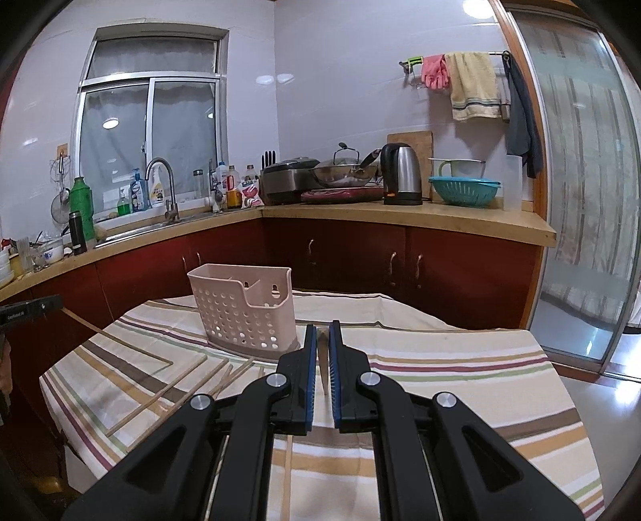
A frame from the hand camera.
<question>how far away is pixel 442,401 from the camera in this shot
A: 1.2 inches
B: 2.6 inches</question>
<answer>B</answer>
<question>how far past pixel 414,326 is pixel 287,237, depth-wise
A: 37.3 inches
B: 21.7 inches</question>
<answer>B</answer>
<question>Which is the closer of the two, pixel 201,155 or pixel 125,218?
A: pixel 201,155
B: pixel 125,218</question>
<answer>B</answer>
<question>Camera-to-pixel 277,250 range?
A: 203.0 inches
B: 44.3 inches
C: 94.8 inches
D: 20.7 inches</question>
<answer>B</answer>
<question>How far does pixel 405,138 lie from the point of view of this shot?
A: 160.8 inches
B: 81.8 inches
C: 41.6 inches
D: 21.2 inches</question>
<answer>C</answer>
